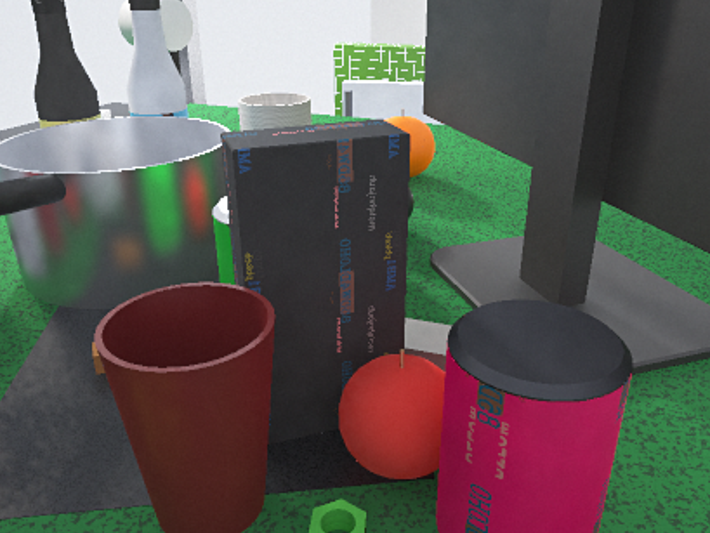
farther from lens, the can near (528,441) or the monitor near (677,72): monitor
the pot near (85,214)-the box near (322,254) closer to camera: box
pixel (330,164) depth value (m): 0.309
pixel (200,111) camera range (m): 1.226
